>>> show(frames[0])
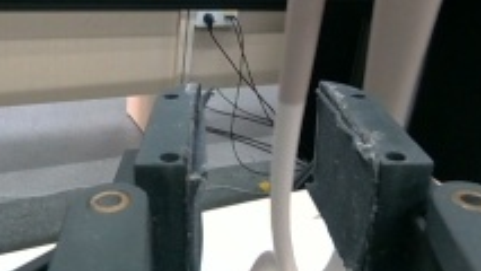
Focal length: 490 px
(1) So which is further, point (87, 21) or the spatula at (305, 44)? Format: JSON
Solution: {"result": "point (87, 21)"}
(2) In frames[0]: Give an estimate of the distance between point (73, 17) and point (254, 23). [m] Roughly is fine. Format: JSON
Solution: {"result_m": 0.7}
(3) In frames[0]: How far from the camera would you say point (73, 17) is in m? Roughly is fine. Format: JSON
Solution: {"result_m": 1.6}
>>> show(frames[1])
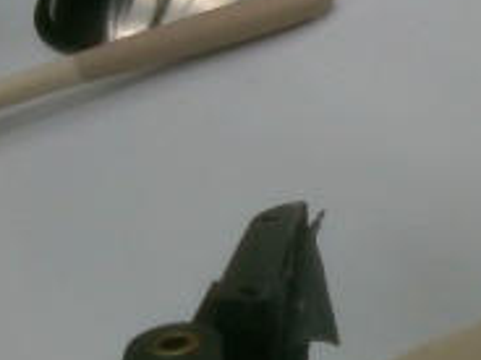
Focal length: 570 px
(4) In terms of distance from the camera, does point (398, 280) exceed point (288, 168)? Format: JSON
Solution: {"result": false}
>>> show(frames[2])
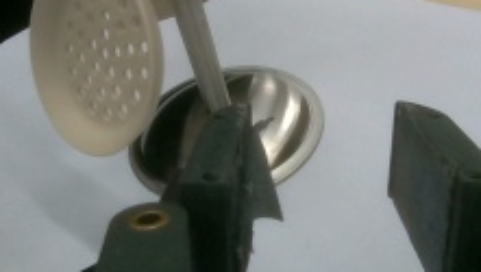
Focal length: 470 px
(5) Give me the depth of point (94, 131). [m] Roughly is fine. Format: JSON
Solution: {"result_m": 0.3}
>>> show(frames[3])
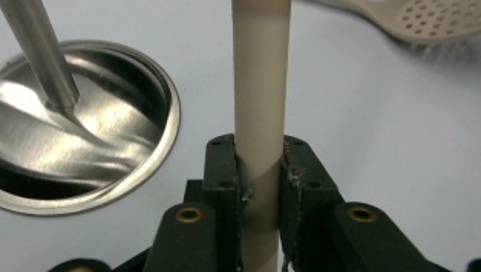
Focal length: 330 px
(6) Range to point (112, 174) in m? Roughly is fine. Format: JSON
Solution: {"result_m": 0.2}
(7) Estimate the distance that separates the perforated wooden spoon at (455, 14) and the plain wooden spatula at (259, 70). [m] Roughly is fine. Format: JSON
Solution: {"result_m": 0.3}
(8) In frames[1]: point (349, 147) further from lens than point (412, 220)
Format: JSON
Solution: {"result": true}
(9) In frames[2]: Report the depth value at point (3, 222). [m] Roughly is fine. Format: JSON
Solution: {"result_m": 0.3}
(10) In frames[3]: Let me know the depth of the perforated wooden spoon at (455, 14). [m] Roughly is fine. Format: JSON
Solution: {"result_m": 0.3}
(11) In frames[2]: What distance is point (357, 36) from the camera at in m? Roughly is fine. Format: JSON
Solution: {"result_m": 0.4}
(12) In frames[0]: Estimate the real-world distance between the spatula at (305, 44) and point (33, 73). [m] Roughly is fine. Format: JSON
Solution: {"result_m": 1.6}
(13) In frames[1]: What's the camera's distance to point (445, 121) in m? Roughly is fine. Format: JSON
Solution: {"result_m": 0.2}
